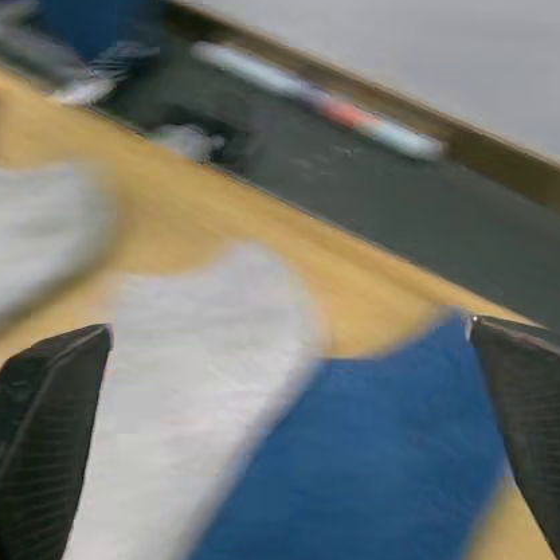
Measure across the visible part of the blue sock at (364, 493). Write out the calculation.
Physical span ≈ 7.0 cm
Endpoints: (269, 435), (462, 554)
Apparent span = √((462 − 269)² + (554 − 435)²) = 227 px
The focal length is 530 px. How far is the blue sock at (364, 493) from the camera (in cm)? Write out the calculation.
Depth = focal length × physical span / apparent span = 530 × 7.0 / 227 = 16.3 cm
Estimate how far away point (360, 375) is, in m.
0.191
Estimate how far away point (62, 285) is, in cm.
22.7
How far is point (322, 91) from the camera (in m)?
1.142
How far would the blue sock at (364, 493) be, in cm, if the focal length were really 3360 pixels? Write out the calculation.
Depth = focal length × physical span / apparent span = 3360 × 7.0 / 227 = 103.6 cm
